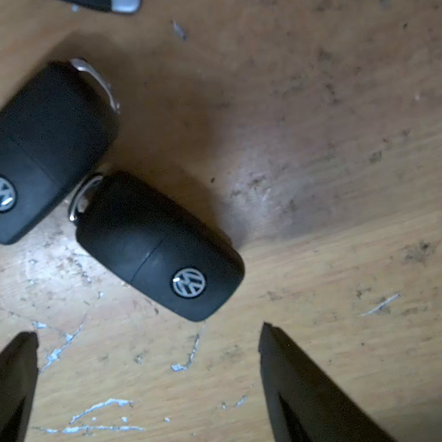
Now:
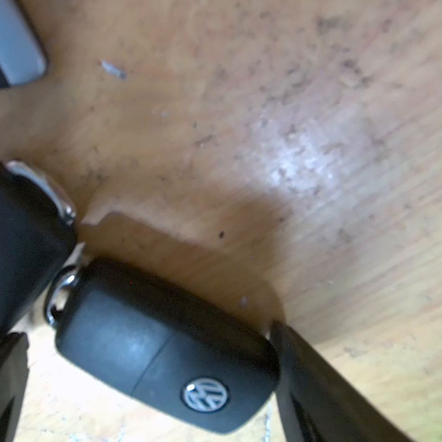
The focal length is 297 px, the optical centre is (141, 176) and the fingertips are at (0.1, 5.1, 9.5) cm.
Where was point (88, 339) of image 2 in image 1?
[105, 230]
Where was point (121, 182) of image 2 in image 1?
[154, 117]
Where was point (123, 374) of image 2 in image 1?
[128, 260]
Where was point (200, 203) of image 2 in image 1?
[206, 151]
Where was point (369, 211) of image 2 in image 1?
[312, 192]
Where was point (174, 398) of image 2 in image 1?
[165, 283]
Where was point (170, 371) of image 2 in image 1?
[165, 260]
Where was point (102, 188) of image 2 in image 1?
[138, 118]
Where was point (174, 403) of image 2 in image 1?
[164, 288]
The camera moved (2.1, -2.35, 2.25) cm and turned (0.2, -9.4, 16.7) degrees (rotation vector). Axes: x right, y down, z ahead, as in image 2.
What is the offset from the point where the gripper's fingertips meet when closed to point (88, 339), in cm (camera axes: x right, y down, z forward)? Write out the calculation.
Match in image 1: (105, 230)
Lens distortion: small
Without the rotation = (105, 230) rotated by (-0.2, 9.4, -16.7) degrees = (170, 232)
Parallax in y = 232 - 339 = -107 px
Pixels from centre = 232 - 176 = 56 px
Depth = (focal length × move down - pixels from centre × move ahead) / parallax = (297 × (-2.35) - 56 × 2.25) / (-107) = (-697.95 - 126) / (-107) = -823.95 / (-107) = 7.7 cm
Right of the camera ≈ -1.4 cm
Down from the camera ≈ 4.0 cm
Offset = (right, down, depth) - fingertips = (-1.4, 4.0, 7.7) - (0.1, 5.1, 9.5) = (-1.5, -1.1, -1.8) cm
Between the fingers? maybe
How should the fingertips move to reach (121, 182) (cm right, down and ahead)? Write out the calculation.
Match in image 1: (154, 117)
Lens distortion: small
Without the rotation = (154, 117) rotated by (-0.2, 9.4, -16.7) degrees = (185, 109)
Parallax in y = 109 - 182 = -73 px
Pixels from centre = 109 - 176 = -67 px
Depth = (focal length × move down - pixels from centre × move ahead) / parallax = (297 × (-2.35) - (-67) × 2.25) / (-73) = (-697.95 - (-150.75)) / (-73) = -547.2 / (-73) = 7.5 cm
Right of the camera = (x - centre x) × depth / focal length = (121 - 141) × 7.5 / 297 = -0.5 cm
Down from the camera = (y - centre y) × depth / focal length = (182 - 176) × 7.5 / 297 = 0.2 cm
Offset = (right, down, depth) - fingertips = (-0.5, 0.2, 7.5) - (0.1, 5.1, 9.5) = (-0.6, -4.9, -2.0) cm
Between the fingers? no
